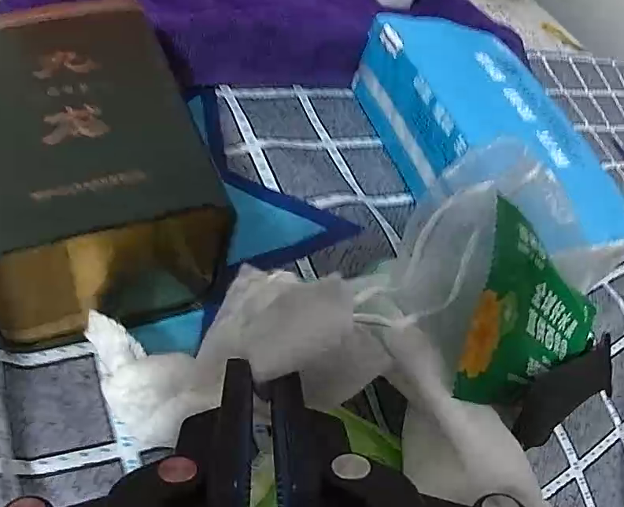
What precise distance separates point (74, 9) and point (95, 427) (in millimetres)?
160

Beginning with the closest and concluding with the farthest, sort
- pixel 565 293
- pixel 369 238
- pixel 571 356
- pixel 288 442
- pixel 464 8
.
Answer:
1. pixel 288 442
2. pixel 565 293
3. pixel 571 356
4. pixel 369 238
5. pixel 464 8

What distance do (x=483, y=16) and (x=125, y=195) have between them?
32.9 centimetres

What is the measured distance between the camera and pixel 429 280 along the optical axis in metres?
0.120

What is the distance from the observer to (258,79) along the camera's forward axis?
9.73 inches

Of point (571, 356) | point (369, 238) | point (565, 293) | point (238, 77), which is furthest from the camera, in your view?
point (238, 77)

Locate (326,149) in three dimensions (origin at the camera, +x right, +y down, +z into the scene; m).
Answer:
(0.008, -0.052, 0.240)

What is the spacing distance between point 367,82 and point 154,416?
208 millimetres

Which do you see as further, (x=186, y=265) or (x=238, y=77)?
(x=238, y=77)

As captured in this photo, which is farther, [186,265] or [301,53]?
[301,53]

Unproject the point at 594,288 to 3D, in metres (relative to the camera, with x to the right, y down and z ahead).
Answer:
(0.160, 0.020, 0.240)

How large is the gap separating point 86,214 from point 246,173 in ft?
0.355

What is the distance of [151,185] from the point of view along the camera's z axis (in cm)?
12.4

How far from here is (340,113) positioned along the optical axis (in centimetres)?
26.0

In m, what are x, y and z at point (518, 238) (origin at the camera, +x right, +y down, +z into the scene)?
(0.057, -0.004, 0.124)

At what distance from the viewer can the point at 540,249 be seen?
13.5 cm

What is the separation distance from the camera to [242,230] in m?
0.198

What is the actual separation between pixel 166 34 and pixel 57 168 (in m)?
0.123

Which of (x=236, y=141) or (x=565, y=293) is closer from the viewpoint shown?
(x=565, y=293)

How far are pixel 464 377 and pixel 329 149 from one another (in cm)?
15.5

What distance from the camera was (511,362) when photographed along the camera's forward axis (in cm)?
12.9

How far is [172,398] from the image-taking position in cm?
12.6

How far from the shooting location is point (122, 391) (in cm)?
12.4
